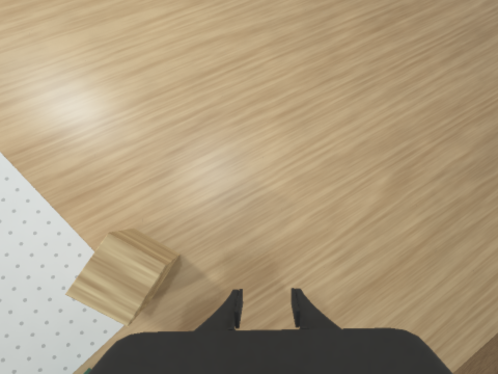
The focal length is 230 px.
Report the horizontal and vertical correction that brings the gripper in line with the spot at (x=176, y=60). [centimeters] No need to be exact.
=> left: 11 cm, up: 22 cm
From where the fingers are now, what move reaches the spot at (x=47, y=109)? Give all three directions. [centimeters] No need to be exact.
=> left: 24 cm, up: 15 cm, forward: 11 cm
fingers -> the spot at (x=14, y=330): lateral, vertical, depth? [centimeters] No need to be exact.
=> left: 25 cm, down: 7 cm, forward: 5 cm
Say whether the cube seen at (x=122, y=274) is less than 20 cm from the pincer tips. (Y/N)
=> Y
What's the depth of the spot at (x=176, y=60) in this frame? [centimeters] No need to be exact.
=> 28 cm
